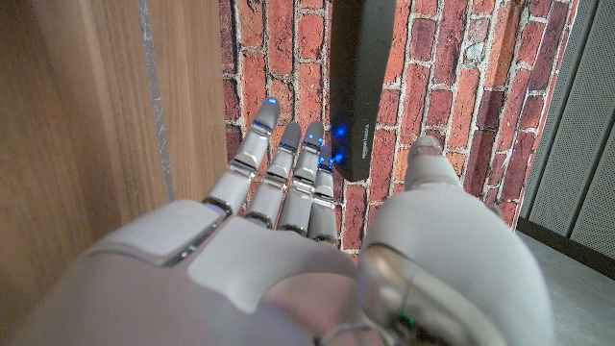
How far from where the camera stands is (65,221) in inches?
6.88

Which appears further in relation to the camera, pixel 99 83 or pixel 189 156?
pixel 189 156

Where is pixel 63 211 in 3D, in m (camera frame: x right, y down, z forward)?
(-0.200, 0.024, 0.173)

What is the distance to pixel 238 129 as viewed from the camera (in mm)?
546

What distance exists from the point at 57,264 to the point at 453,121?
729mm

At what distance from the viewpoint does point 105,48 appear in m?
0.205

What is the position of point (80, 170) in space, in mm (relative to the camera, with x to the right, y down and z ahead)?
(-200, -8, 185)

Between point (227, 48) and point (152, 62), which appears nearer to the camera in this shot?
point (152, 62)

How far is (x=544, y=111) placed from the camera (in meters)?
0.582

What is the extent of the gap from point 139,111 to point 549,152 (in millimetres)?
1695

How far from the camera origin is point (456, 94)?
55.0cm

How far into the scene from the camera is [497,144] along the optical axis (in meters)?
0.580

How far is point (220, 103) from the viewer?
504mm

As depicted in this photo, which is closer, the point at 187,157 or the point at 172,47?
the point at 172,47

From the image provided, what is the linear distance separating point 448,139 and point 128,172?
2.208 ft

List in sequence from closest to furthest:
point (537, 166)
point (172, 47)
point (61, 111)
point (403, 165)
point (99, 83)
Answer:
point (61, 111) → point (99, 83) → point (172, 47) → point (403, 165) → point (537, 166)

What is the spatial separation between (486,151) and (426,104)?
220 mm

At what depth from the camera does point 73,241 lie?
18.1 cm

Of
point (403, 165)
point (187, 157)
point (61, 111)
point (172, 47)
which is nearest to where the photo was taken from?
point (61, 111)

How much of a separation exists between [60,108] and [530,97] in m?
0.884

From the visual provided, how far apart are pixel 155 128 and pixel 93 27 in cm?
10.8

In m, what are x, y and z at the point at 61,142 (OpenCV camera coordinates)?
(-0.198, -0.028, 0.170)

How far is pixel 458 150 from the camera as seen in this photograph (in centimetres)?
58.8
